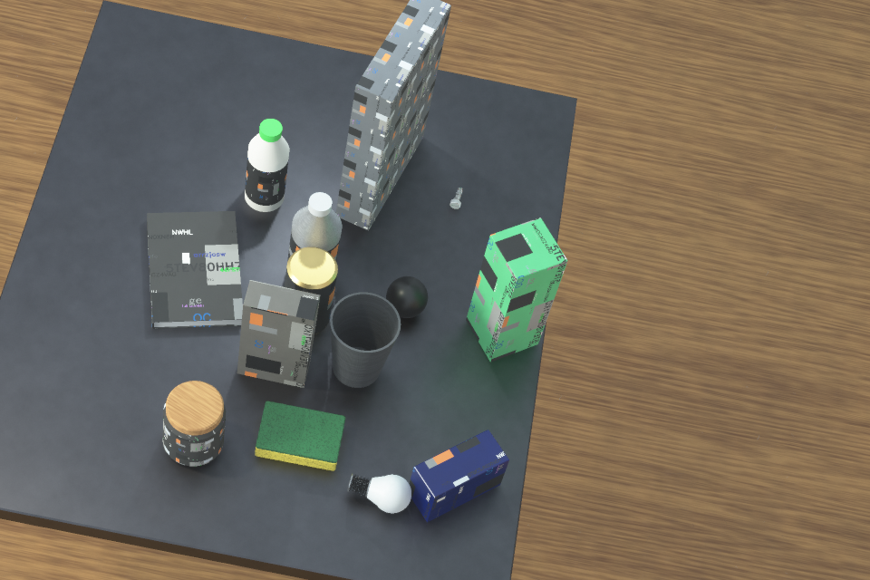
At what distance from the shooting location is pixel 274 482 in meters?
2.264

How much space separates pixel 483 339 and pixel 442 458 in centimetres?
22.7

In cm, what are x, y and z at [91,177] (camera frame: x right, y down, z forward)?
(-47.7, -15.7, 248.1)

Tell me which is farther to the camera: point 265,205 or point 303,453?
point 265,205

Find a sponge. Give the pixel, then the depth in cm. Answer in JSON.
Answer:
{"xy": [300, 436], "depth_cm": 227.3}

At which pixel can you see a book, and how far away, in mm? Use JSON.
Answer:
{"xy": [194, 269], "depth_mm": 2401}

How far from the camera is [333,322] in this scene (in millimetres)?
2296

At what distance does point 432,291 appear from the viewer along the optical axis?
8.056ft

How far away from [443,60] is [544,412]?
2.763ft

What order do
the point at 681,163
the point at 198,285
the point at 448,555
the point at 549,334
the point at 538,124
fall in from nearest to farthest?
the point at 448,555 → the point at 198,285 → the point at 538,124 → the point at 549,334 → the point at 681,163

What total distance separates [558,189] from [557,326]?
0.827m

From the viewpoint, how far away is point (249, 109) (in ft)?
8.478

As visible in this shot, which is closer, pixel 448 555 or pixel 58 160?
pixel 448 555

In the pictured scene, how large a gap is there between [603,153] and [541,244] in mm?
1387

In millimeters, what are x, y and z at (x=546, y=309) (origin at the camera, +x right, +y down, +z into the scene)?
(148, 26, 2352)

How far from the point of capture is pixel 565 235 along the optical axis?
3.498 m

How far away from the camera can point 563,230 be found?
3.503 m

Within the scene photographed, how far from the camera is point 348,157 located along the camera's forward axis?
2.384m

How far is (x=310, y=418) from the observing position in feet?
7.512
